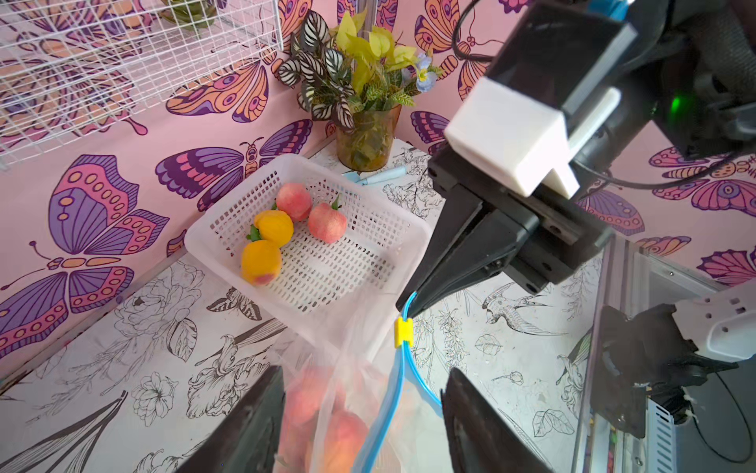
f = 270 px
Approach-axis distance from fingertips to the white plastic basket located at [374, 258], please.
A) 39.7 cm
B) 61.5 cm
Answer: A
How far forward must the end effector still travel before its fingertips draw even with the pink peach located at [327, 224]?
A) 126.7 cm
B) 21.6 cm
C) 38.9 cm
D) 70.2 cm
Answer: C
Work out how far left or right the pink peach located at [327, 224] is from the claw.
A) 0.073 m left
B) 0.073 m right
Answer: A
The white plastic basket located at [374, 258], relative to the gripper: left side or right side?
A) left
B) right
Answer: B
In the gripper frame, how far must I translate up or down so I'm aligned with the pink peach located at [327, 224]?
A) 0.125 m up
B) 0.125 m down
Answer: B
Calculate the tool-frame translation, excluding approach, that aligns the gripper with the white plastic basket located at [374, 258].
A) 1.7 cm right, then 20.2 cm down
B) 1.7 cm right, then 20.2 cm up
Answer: A
